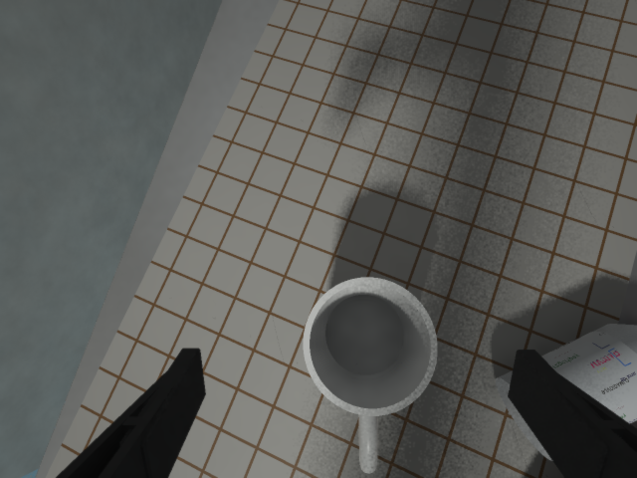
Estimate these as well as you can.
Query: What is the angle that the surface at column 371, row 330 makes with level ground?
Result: about 0 degrees
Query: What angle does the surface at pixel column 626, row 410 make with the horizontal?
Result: about 24 degrees
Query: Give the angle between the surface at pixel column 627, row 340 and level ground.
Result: about 50 degrees
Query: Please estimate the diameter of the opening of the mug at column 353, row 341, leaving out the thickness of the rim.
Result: about 66 millimeters
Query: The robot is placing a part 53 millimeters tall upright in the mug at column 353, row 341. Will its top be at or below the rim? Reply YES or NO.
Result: YES
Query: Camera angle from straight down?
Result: about 13 degrees
